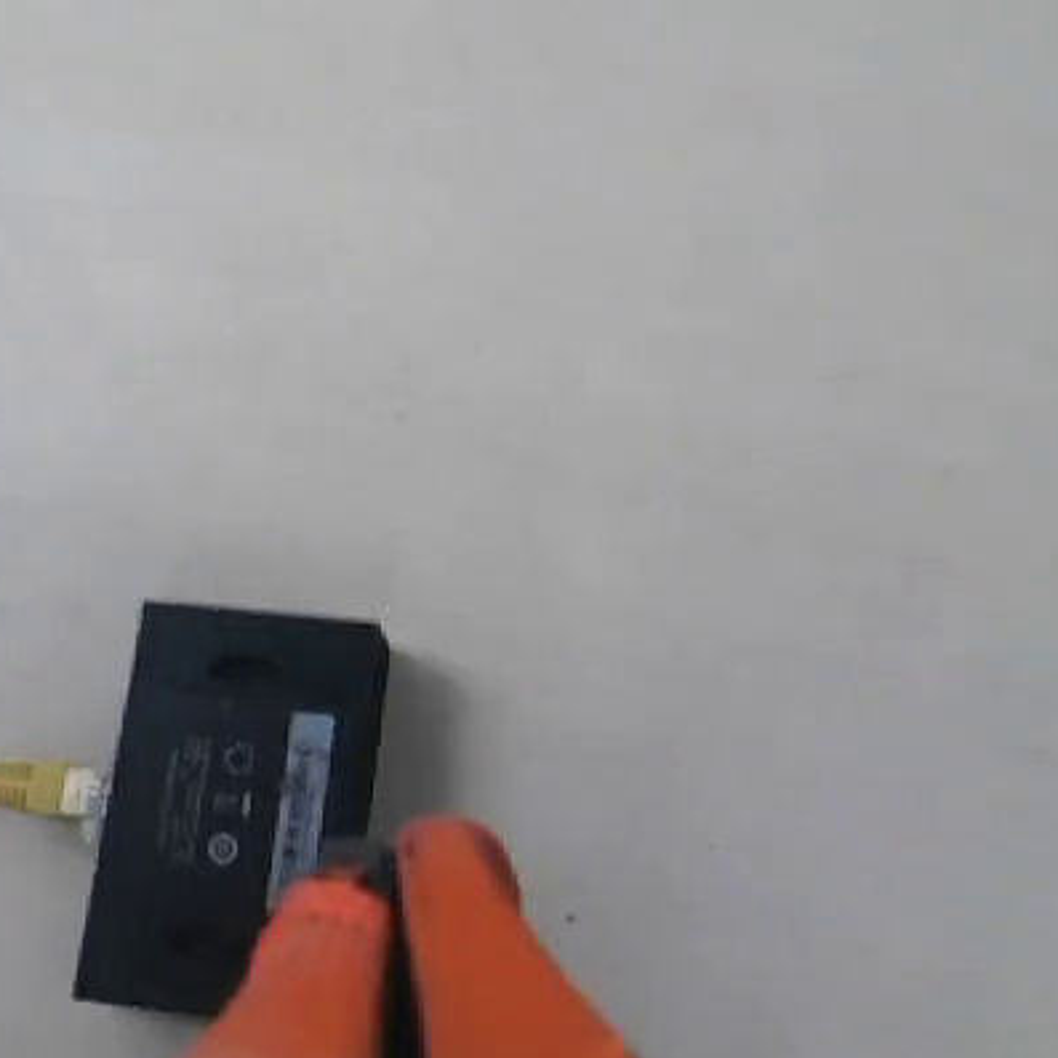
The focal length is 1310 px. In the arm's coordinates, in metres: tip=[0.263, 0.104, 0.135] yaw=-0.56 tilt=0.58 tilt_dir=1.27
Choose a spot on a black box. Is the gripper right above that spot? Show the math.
Black box: at (257, 707)
Where the gripper would land: (507, 898)
Offset right in the image ≈ -0.051 m
Offset up in the image ≈ 0.039 m
Image right, in the arm's axes = (cos(yaw), sin(yaw)) = (cos(-0.56), sin(-0.56)) = (0.847, -0.531)
Image up, in the arm's axes = (-sin(yaw), cos(yaw)) = (0.531, 0.847)
Move = offset right × image right + offset up × image up = -0.051 × (0.847, -0.531) + 0.039 × (0.531, 0.847) = (-0.022, 0.060) m
Goal = tip + move = (0.263, 0.104) + (-0.022, 0.060) = (0.241, 0.164) m
Length of the move = √((-0.022)² + 0.060²) = 0.064 m
Lined up (within 0.02 m)? 0.064 ≥ 0.02, so no
